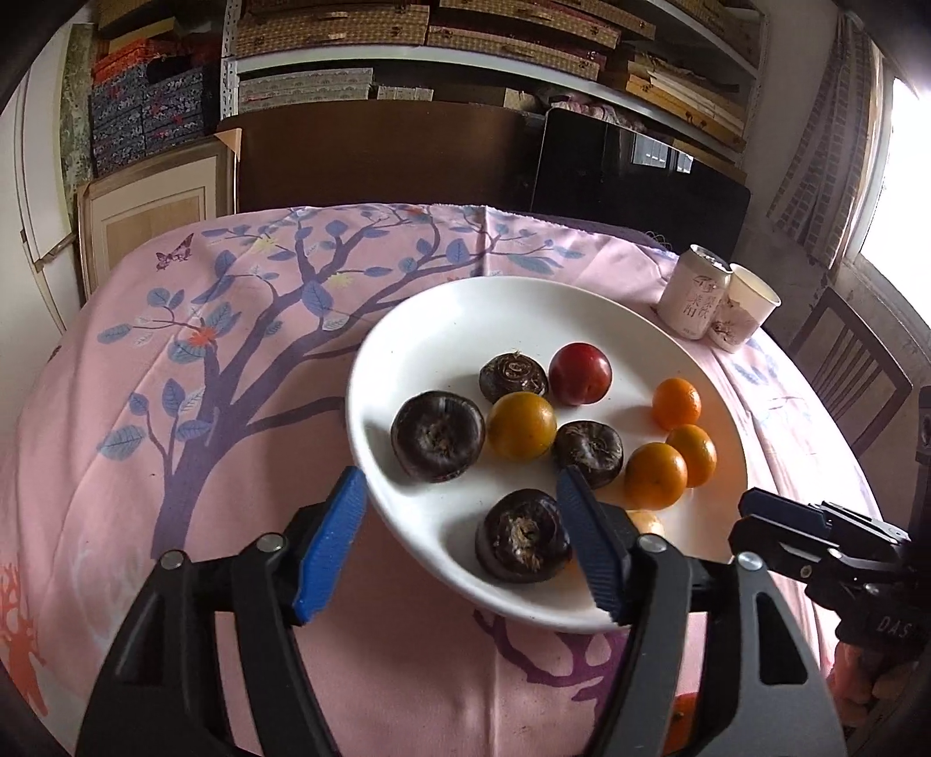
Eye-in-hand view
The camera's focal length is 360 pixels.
(1) How broad is the dark chestnut at (437,430)?
[1] 4 cm [2] 2 cm
Solution: [1]
(2) Which one is closer up, the white plate or the red fruit at (580,369)?
[1] the white plate [2] the red fruit
Solution: [2]
(3) What distance separates the paper cup from the camera?
[1] 72 cm [2] 45 cm [3] 28 cm [4] 17 cm
Solution: [3]
